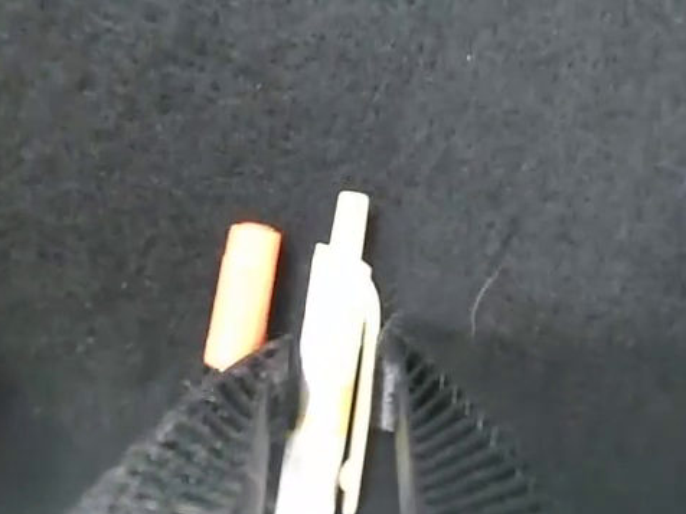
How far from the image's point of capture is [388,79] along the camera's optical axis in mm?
123

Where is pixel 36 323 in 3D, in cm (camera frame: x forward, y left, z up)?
(13.4, 6.1, -1.3)

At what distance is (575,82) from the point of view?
119mm

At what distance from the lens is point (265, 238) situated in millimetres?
123

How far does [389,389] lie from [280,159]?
48 millimetres

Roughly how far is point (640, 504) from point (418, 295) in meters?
0.058

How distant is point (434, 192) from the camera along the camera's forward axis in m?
0.123

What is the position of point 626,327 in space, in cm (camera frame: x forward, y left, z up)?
(12.1, -5.3, -1.3)

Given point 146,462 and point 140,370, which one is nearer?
point 146,462

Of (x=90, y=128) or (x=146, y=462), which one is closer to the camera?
(x=146, y=462)

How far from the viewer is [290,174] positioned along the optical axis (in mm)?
126

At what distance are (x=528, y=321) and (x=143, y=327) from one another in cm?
7.5

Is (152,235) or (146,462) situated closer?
(146,462)

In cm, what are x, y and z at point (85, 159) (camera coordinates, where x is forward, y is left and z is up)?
(13.1, 5.0, 1.9)

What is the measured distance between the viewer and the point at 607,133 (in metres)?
0.119

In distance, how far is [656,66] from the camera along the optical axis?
0.117 m

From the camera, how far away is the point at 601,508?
0.123 m

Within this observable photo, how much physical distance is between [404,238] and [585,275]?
0.035 metres

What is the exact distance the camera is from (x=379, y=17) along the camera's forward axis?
122 mm

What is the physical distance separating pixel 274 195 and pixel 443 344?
44 millimetres

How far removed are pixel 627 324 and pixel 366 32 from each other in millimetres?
73
